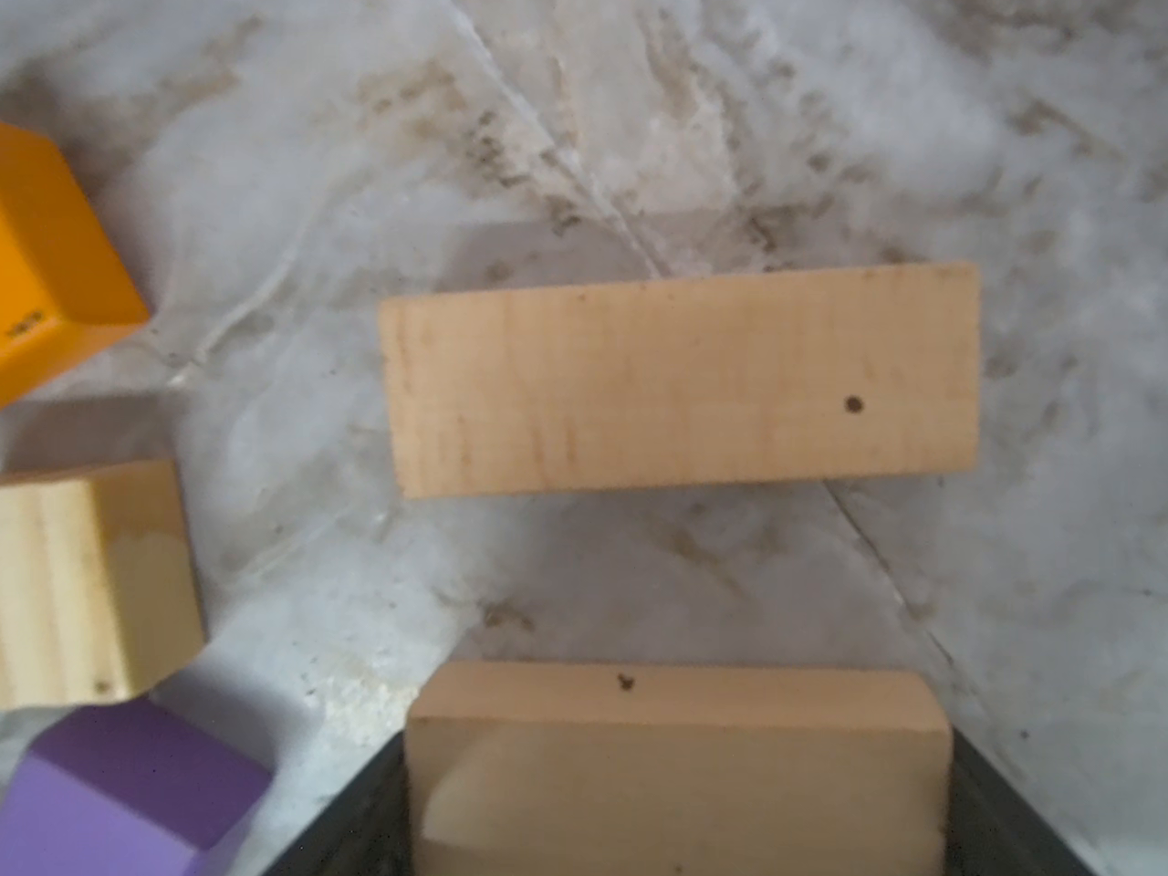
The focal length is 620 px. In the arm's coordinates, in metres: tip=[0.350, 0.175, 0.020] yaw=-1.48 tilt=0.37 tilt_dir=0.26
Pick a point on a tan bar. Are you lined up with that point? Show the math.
Tan bar: pixel (677, 815)
Spot straight below the gripper: (669, 762)
Error right in the image ≈ 0.001 m
Error up in the image ≈ 0.001 m
Image right, in the arm's axes = (cos(yaw), sin(yaw)) = (cos(-1.48), sin(-1.48)) = (0.091, -0.996)
Image up, in the arm's axes = (-sin(yaw), cos(yaw)) = (0.996, 0.091)
Move = error right · image right + error up · image up = 0.001 · (0.091, -0.996) + 0.001 · (0.996, 0.091) = (0.001, -0.001) m
Goal = tip + move = (0.350, 0.175) + (0.001, -0.001) = (0.351, 0.174) m
Distance to move = √(0.001² + (-0.001)²) = 0.001 m
Lined up (within 0.02 m)? 0.001 < 0.02, so yes
